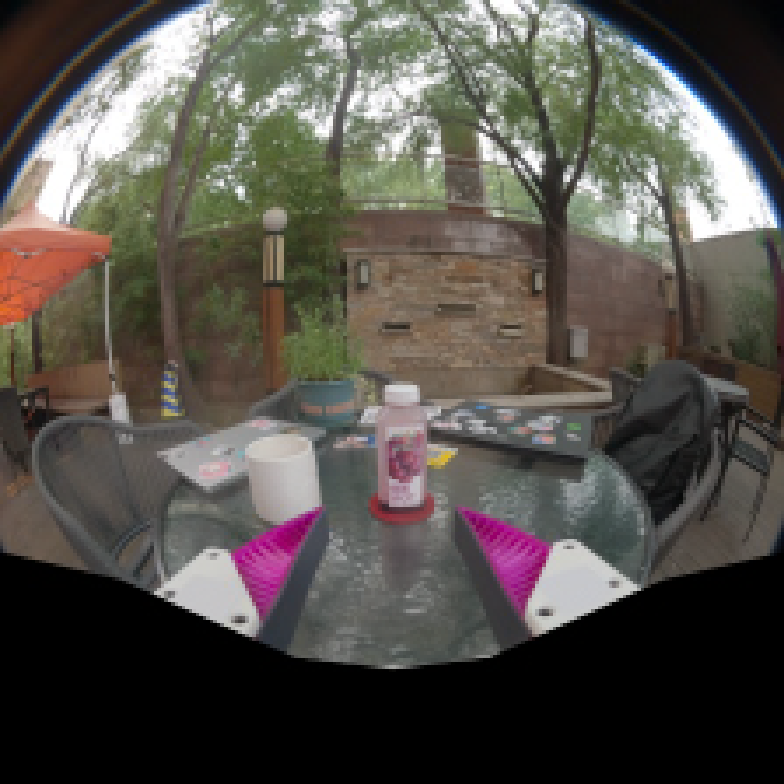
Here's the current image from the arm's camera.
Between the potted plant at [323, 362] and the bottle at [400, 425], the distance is 37.0 centimetres.
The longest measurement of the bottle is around 15.7 centimetres.
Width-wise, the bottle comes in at 5.5 centimetres.
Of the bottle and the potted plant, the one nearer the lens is the bottle.
